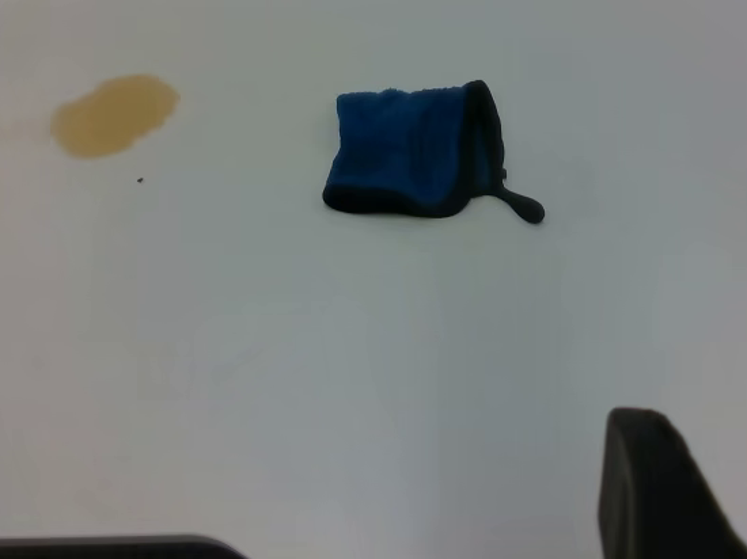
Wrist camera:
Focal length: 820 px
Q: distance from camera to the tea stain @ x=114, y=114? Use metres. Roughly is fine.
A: 0.62 m
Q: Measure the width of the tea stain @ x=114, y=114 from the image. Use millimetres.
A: 92 mm
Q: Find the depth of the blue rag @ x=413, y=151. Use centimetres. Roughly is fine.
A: 58 cm
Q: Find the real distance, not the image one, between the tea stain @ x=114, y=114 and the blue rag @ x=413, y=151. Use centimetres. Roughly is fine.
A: 23 cm
